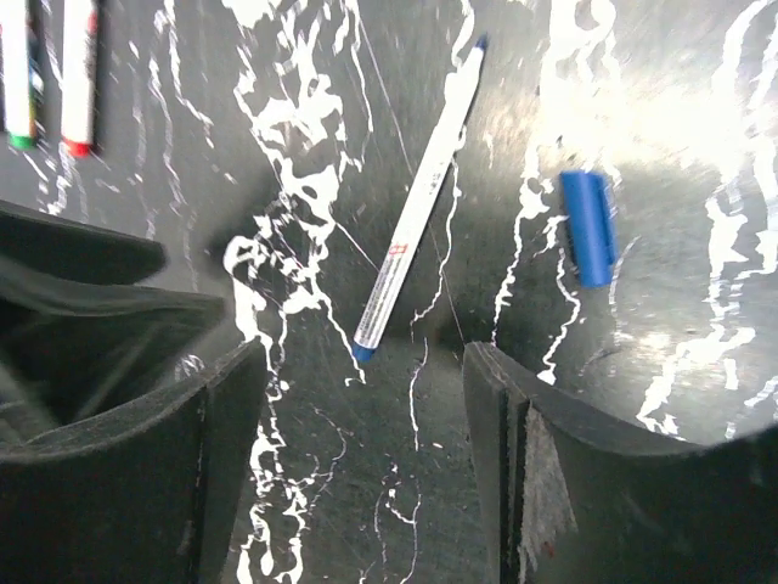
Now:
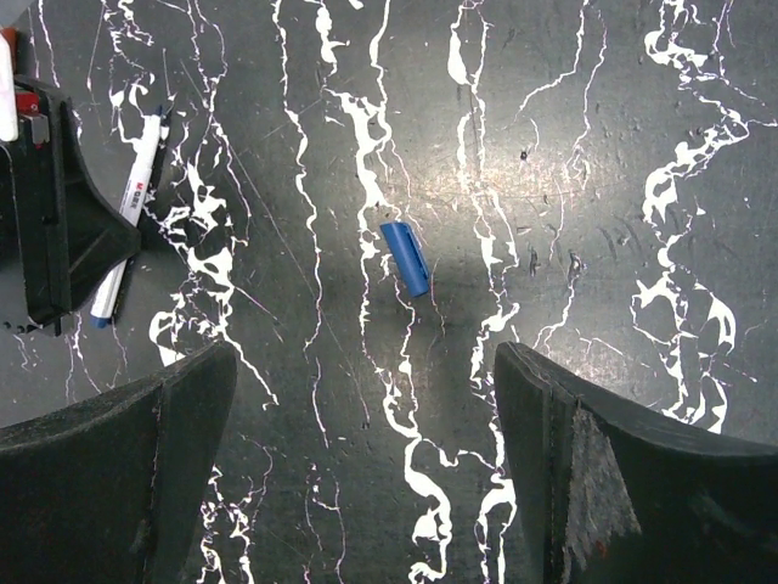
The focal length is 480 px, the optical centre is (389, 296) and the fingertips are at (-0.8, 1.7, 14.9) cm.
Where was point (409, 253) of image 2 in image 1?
[595, 222]
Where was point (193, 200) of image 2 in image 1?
[300, 94]
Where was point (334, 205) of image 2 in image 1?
[495, 130]
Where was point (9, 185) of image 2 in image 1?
out of view
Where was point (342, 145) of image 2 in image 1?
[525, 40]
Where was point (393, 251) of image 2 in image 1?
[569, 215]
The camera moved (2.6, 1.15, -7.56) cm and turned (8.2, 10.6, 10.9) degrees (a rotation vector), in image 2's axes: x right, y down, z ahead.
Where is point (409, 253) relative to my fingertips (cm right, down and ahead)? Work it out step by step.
In image 1: (595, 222)
Lens distortion: small
With the camera's turn undone = (595, 222) rotated by (-8.2, -10.6, -10.9) degrees = (485, 266)
Disparity in x = 485 - 409 = 76 px
Pixels from centre = 485 - 389 = 96 px
Depth = (focal length * move right - pixels from centre * move ahead) / disparity = (480 * 2.6 - 96 * (-7.56)) / 76 = (1248 - (-725.76)) / 76 = 1973.76 / 76 = 26.0 cm
Right of the camera = (x - centre x) * depth / focal length = (409 - 389) * 26.0 / 480 = 1.1 cm
Down from the camera = (y - centre y) * depth / focal length = (253 - 296) * 26.0 / 480 = -2.3 cm
Offset = (right, down, depth) - fingertips = (1.1, -2.3, 26.0) - (-0.8, 1.7, 14.9) = (1.9, -4.0, 11.1) cm
Between the fingers? no
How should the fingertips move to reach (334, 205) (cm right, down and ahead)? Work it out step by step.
In image 1: (495, 130)
Lens distortion: small
With the camera's turn undone = (495, 130) rotated by (-8.2, -10.6, -10.9) degrees = (378, 198)
Disparity in x = 378 - 334 = 44 px
Pixels from centre = 378 - 389 = -11 px
Depth = (focal length * move right - pixels from centre * move ahead) / disparity = (480 * 2.6 - (-11) * (-7.56)) / 44 = (1248 - 83.16) / 44 = 1164.84 / 44 = 26.5 cm
Right of the camera = (x - centre x) * depth / focal length = (334 - 389) * 26.5 / 480 = -3.0 cm
Down from the camera = (y - centre y) * depth / focal length = (205 - 296) * 26.5 / 480 = -5.0 cm
Offset = (right, down, depth) - fingertips = (-3.0, -5.0, 26.5) - (-0.8, 1.7, 14.9) = (-2.2, -6.7, 11.6) cm
Between the fingers? no
